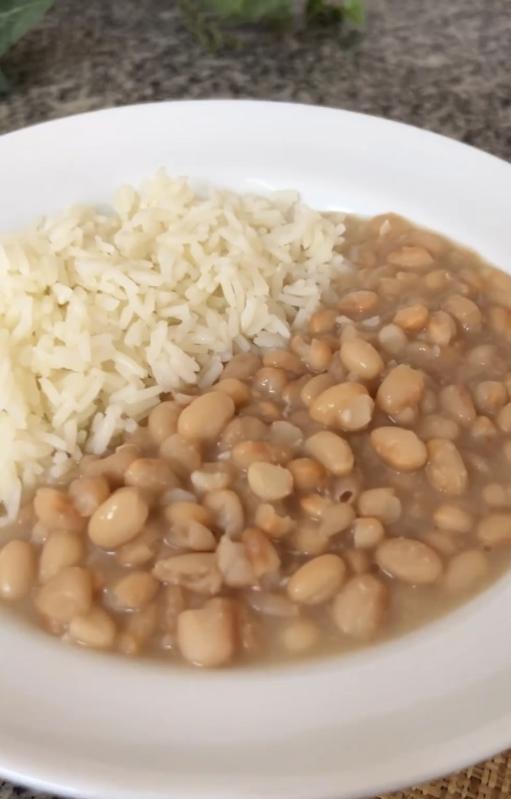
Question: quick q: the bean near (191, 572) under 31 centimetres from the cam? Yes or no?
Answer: yes

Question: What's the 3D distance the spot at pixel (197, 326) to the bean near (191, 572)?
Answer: 79 millimetres

